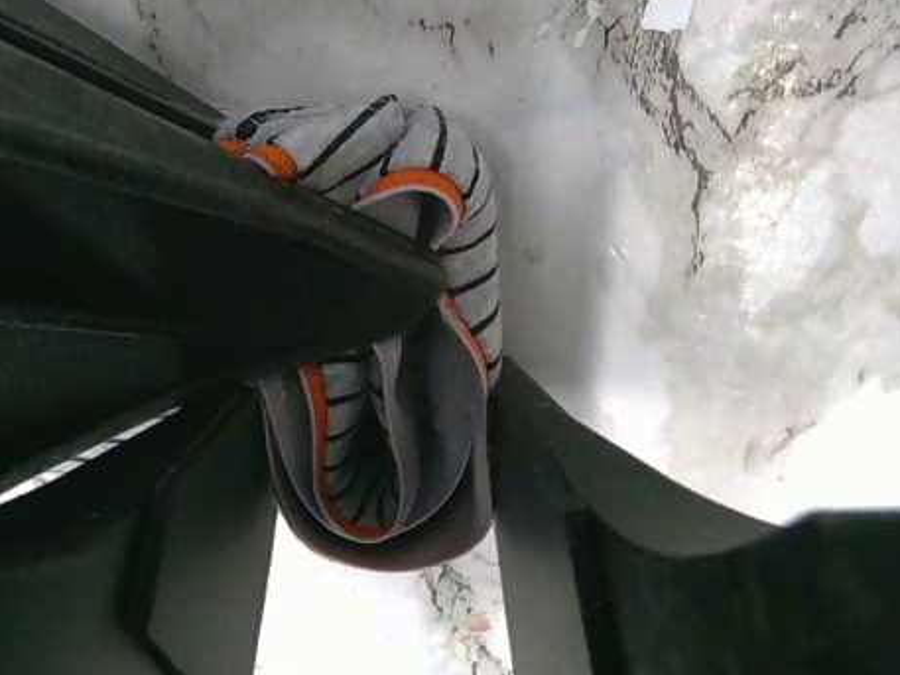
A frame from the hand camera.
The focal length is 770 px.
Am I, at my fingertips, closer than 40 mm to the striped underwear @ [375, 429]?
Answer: Yes
